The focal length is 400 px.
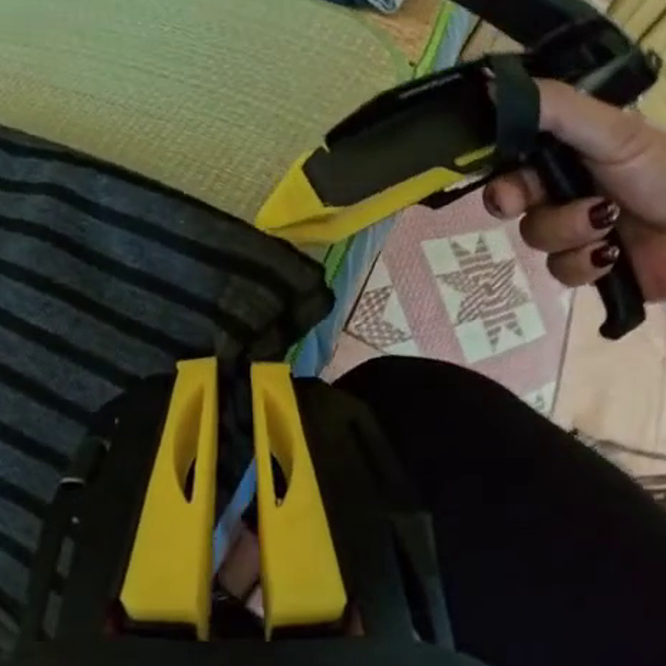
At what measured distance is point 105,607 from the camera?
0.049 metres

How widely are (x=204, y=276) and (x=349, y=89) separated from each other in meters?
0.268

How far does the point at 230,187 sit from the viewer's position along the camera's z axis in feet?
0.956

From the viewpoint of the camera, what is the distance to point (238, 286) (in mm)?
211

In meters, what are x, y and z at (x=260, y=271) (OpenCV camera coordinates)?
(-0.038, -0.033, 0.214)

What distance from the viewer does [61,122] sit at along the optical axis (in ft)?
0.896

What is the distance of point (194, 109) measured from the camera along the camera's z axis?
31.0 cm

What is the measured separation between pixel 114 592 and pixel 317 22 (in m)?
0.514

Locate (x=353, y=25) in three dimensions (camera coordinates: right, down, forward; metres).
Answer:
(0.043, -0.349, 0.396)

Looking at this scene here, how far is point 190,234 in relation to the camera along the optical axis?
212 millimetres

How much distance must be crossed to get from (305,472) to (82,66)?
1.399 feet

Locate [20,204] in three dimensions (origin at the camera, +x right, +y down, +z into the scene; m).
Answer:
(-0.187, -0.088, 0.194)

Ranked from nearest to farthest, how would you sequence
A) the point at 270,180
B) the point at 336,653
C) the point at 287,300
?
the point at 336,653 → the point at 287,300 → the point at 270,180

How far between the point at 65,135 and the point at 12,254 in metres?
0.154

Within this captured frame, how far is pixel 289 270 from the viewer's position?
217mm

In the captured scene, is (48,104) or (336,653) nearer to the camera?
(336,653)

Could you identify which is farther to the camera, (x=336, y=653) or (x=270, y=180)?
(x=270, y=180)

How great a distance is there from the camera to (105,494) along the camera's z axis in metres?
0.068

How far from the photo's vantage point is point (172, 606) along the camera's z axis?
0.053 m

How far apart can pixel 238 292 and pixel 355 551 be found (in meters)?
0.163

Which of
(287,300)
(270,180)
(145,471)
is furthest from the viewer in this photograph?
(270,180)

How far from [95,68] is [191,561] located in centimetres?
42.9

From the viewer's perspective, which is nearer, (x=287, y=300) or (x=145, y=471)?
(x=145, y=471)
